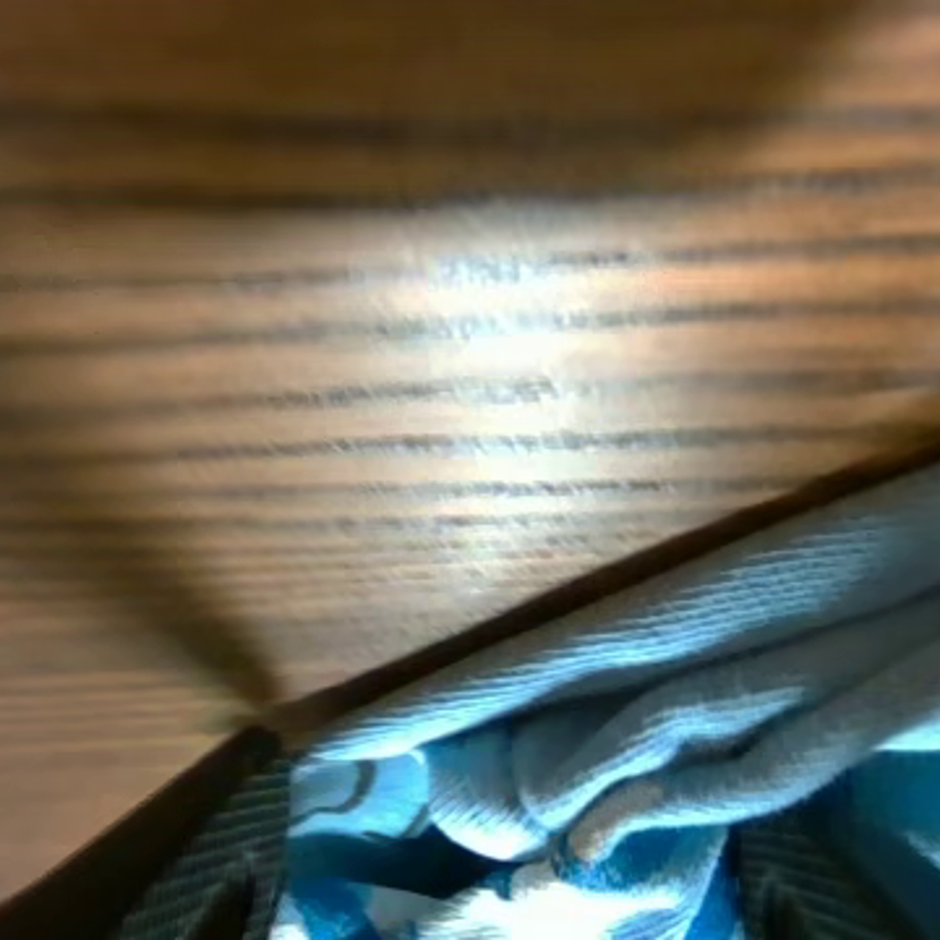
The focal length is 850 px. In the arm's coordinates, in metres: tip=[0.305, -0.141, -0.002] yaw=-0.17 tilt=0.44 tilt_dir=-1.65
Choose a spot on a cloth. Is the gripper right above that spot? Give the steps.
Cloth: at (909, 630)
Where the gripper would land: (506, 772)
Offset right in the image: about 0.036 m
Offset up in the image: about 0.027 m
Image right, in the arm's axes = (cos(yaw), sin(yaw)) = (cos(-0.17), sin(-0.17)) = (0.986, -0.169)
Image up, in the arm's axes = (-sin(yaw), cos(yaw)) = (0.169, 0.986)
Move = offset right * image right + offset up * image up = 0.036 * (0.986, -0.169) + 0.027 * (0.169, 0.986) = (0.040, 0.021) m
Target = tip + move = (0.305, -0.141) + (0.040, 0.021) = (0.345, -0.120) m
Distance to move = sqrt(0.040^2 + 0.021^2) = 0.045 m
Lined up (within 0.02 m)? 0.045 >= 0.02, so no
